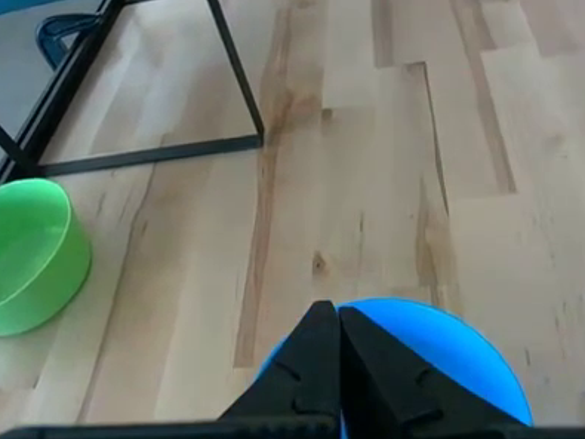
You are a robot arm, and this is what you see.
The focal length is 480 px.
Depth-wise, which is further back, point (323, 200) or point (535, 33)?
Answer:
Point (535, 33)
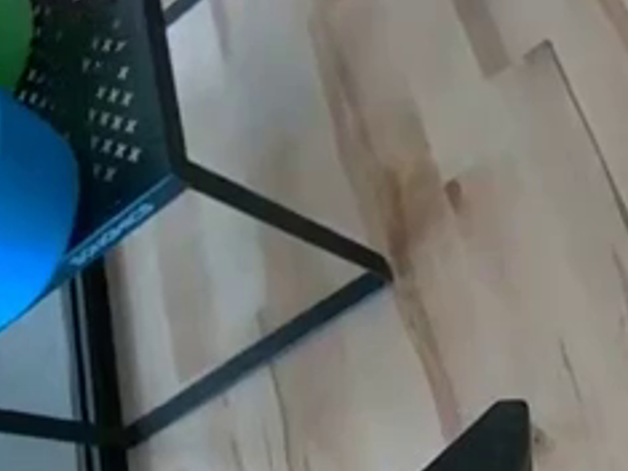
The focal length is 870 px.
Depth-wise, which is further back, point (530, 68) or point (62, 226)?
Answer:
Point (530, 68)
